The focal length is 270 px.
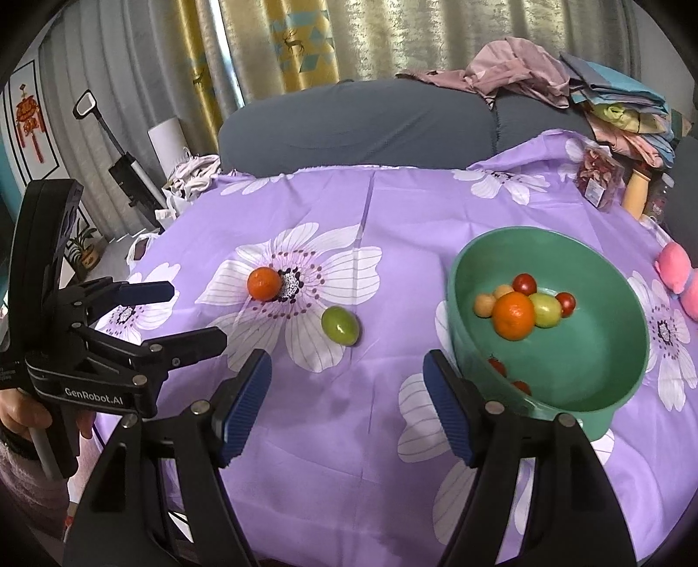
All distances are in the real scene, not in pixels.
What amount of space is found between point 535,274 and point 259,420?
0.32m

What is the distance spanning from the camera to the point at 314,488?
0.15 m

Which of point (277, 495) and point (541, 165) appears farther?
point (541, 165)

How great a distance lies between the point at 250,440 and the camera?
0.613 ft

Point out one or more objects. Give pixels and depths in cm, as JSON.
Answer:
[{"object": "green fruit", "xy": [340, 325], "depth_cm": 24.9}]

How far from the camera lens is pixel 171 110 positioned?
2.863 feet

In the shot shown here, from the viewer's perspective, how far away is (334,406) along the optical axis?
0.698 ft

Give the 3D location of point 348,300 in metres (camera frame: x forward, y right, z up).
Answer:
(0.292, -0.003, -0.017)

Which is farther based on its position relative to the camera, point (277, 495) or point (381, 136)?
point (381, 136)

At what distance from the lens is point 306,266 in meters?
0.32

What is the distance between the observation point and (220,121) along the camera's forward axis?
0.94 meters

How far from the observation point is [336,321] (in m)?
0.25

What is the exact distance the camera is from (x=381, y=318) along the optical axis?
10.34 inches

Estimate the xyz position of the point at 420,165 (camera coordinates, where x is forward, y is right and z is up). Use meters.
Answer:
(0.563, 0.162, 0.278)

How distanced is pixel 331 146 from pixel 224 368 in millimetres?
554

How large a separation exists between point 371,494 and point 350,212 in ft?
1.24

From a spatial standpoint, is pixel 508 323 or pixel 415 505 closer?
pixel 415 505

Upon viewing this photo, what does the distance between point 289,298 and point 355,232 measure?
0.12m
